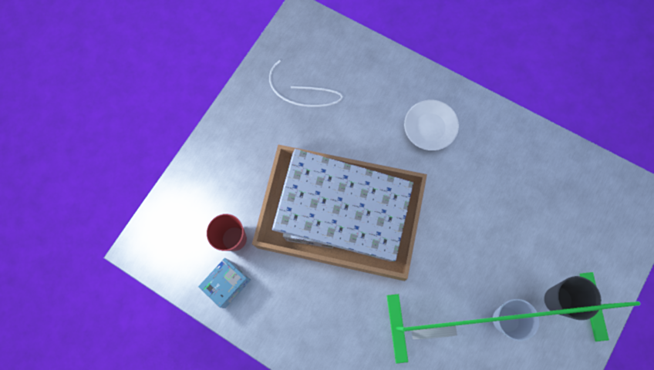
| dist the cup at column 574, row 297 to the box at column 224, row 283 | 80 cm. |
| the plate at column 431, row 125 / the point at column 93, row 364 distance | 161 cm. |
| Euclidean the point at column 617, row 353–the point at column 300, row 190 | 151 cm. |
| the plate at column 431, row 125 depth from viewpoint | 139 cm. |
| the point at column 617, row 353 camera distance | 196 cm. |
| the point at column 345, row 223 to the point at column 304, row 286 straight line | 21 cm. |
